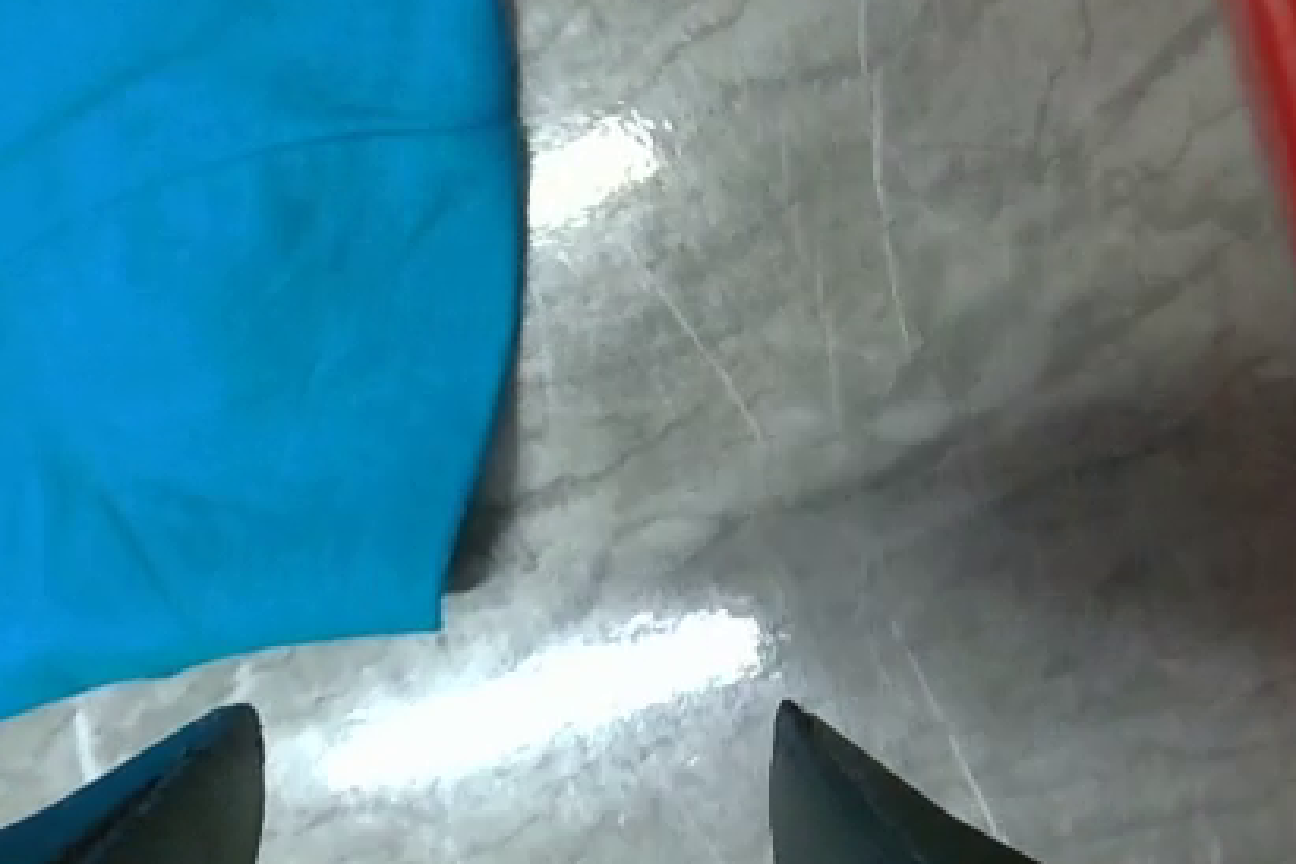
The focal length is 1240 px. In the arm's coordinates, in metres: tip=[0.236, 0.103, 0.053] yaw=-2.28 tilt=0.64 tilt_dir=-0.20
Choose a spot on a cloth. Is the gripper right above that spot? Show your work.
Cloth: pixel (20, 219)
Where the gripper would land: (625, 622)
Gap right in the image ~ -0.100 m
Gap up in the image ~ 0.059 m
Image right, in the arm's axes = (cos(yaw), sin(yaw)) = (cos(-2.28), sin(-2.28)) = (-0.651, -0.759)
Image up, in the arm's axes = (-sin(yaw), cos(yaw)) = (0.759, -0.651)
Move = gap right * image right + gap up * image up = -0.100 * (-0.651, -0.759) + 0.059 * (0.759, -0.651) = (0.110, 0.037) m
Goal = tip + move = (0.236, 0.103) + (0.110, 0.037) = (0.346, 0.140) m
Length of the move = sqrt(0.110**2 + 0.037**2) = 0.116 m
Lined up (within 0.02 m)? 0.116 >= 0.02, so no
